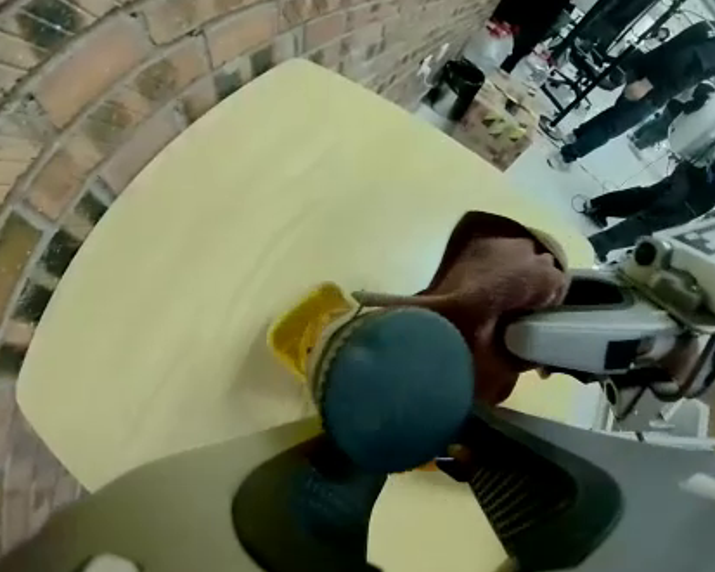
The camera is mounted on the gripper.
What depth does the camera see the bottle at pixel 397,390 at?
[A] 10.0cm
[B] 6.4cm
[B]
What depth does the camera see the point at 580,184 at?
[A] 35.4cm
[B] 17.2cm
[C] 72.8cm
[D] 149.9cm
[D]
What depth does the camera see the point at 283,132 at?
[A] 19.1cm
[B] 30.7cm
[B]
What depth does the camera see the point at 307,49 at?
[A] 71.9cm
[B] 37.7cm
[B]
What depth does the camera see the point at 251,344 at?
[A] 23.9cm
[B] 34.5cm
[A]
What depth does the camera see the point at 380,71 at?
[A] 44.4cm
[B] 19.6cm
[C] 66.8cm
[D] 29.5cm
[C]
